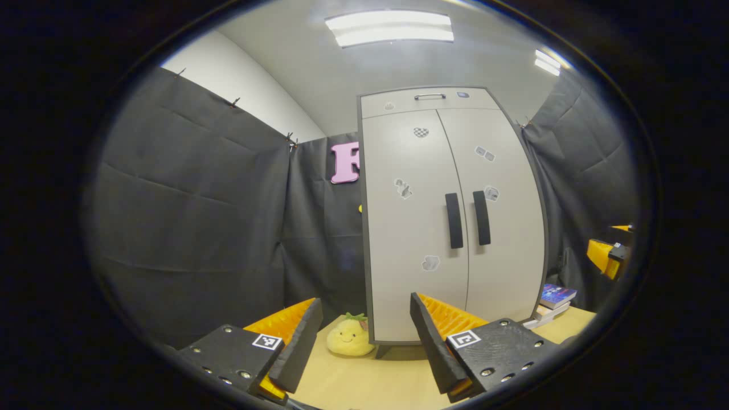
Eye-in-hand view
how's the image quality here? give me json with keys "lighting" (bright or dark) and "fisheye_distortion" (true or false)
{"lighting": "bright", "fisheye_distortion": true}
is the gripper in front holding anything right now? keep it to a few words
no, its jaws are empty
Depth of the spot at column 407, row 184 minus depth of the spot at pixel column 450, row 216 in mm?
86
nearer the camera? the spot at column 331, row 81 or the spot at column 515, row 211
spot at column 515, row 211
Along the viewing direction, how far away is the yellow plush toy at pixel column 348, row 337 in mm?
516
Tell me the distance from the camera to the shallow drawer at pixel column 427, row 102. Give it in mm.
522
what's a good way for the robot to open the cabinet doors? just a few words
grip a dark vertical handle and pull gently
